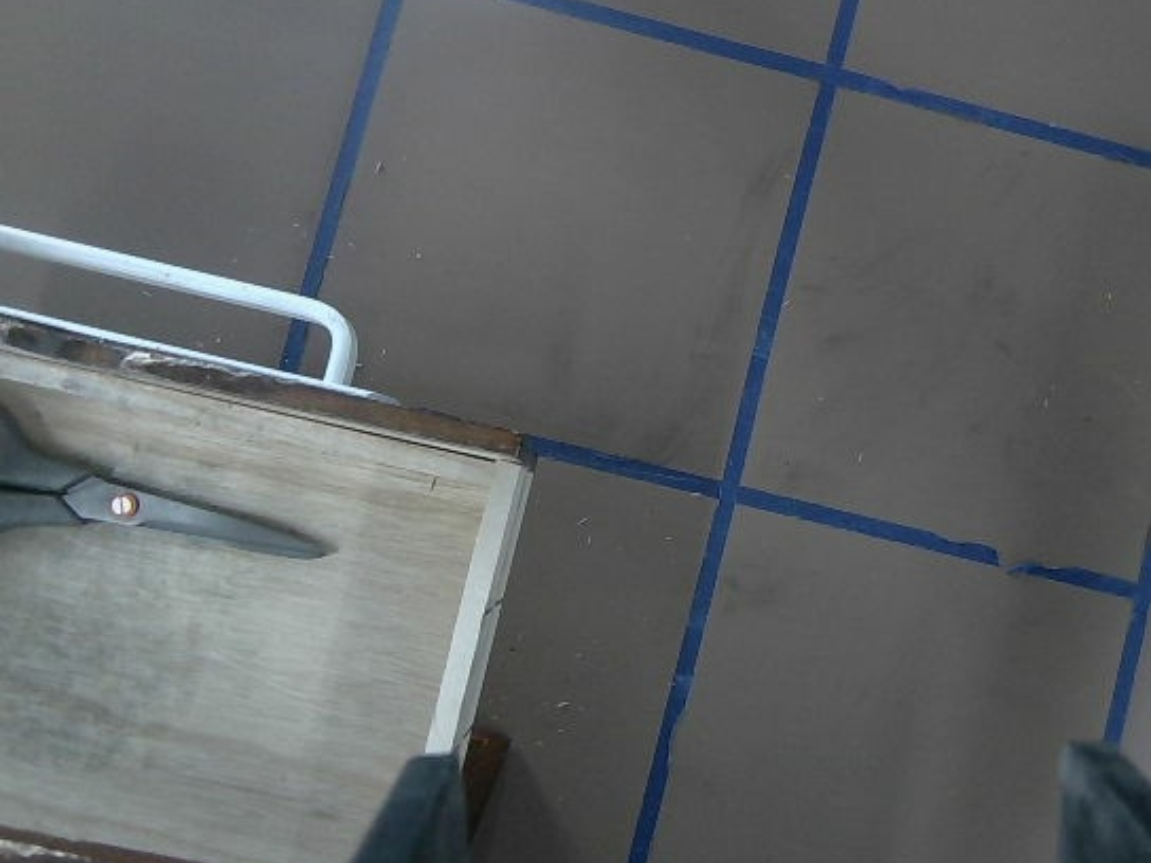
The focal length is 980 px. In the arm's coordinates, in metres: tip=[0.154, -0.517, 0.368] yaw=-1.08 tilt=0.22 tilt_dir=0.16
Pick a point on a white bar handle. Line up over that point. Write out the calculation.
White bar handle: pixel (58, 250)
Spot straight below the gripper: (663, 595)
Error right in the picture ≈ -0.234 m
Error up in the picture ≈ 0.149 m
Picture right, in the arm's axes = (cos(yaw), sin(yaw)) = (cos(-1.08), sin(-1.08)) = (0.471, -0.882)
Picture up, in the arm's axes = (-sin(yaw), cos(yaw)) = (0.882, 0.471)
Move = error right * picture right + error up * picture up = -0.234 * (0.471, -0.882) + 0.149 * (0.882, 0.471) = (0.021, 0.277) m
Goal = tip + move = (0.154, -0.517) + (0.021, 0.277) = (0.175, -0.240) m
Length of the move = sqrt(0.021^2 + 0.277^2) = 0.278 m
Already lined up (within 0.02 m)? 0.278 >= 0.02, so no
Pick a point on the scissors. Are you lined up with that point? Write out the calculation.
Scissors: pixel (45, 489)
Spot straight below the gripper: (663, 595)
Error right in the picture ≈ -0.250 m
Error up in the picture ≈ 0.059 m
Picture right, in the arm's axes = (cos(yaw), sin(yaw)) = (cos(-1.08), sin(-1.08)) = (0.471, -0.882)
Picture up, in the arm's axes = (-sin(yaw), cos(yaw)) = (0.882, 0.471)
Move = error right * picture right + error up * picture up = -0.250 * (0.471, -0.882) + 0.059 * (0.882, 0.471) = (-0.066, 0.248) m
Goal = tip + move = (0.154, -0.517) + (-0.066, 0.248) = (0.088, -0.269) m
Length of the move = sqrt((-0.066)^2 + 0.248^2) = 0.257 m
Lined up (within 0.02 m)? 0.257 >= 0.02, so no
